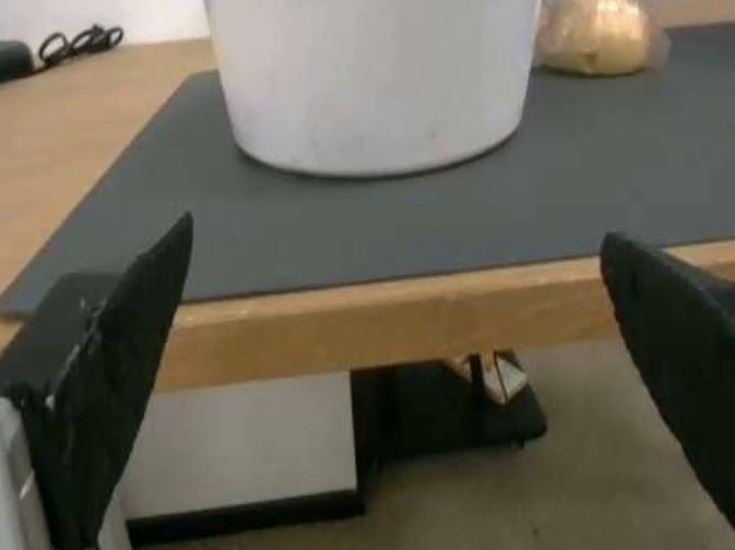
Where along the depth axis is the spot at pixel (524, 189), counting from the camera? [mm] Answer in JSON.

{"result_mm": 270}

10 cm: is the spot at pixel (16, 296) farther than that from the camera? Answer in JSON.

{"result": true}

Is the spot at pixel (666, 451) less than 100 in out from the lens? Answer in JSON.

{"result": true}

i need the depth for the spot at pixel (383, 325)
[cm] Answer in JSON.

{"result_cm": 21.3}

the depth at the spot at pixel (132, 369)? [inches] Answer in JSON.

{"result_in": 3.9}

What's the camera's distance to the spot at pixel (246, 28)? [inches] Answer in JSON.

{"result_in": 10.3}

